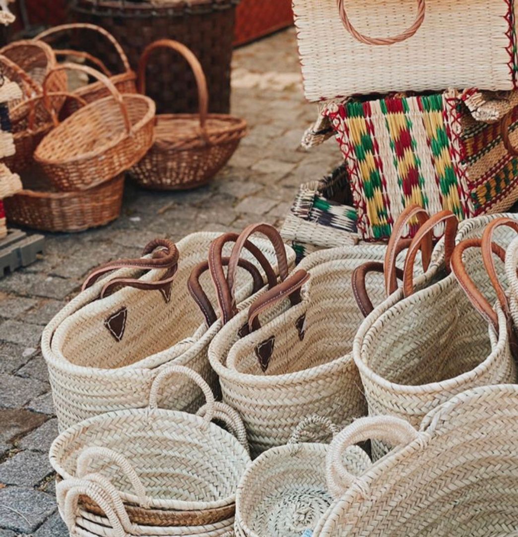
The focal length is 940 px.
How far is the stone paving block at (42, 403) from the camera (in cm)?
298.0
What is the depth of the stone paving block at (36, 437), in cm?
281.1
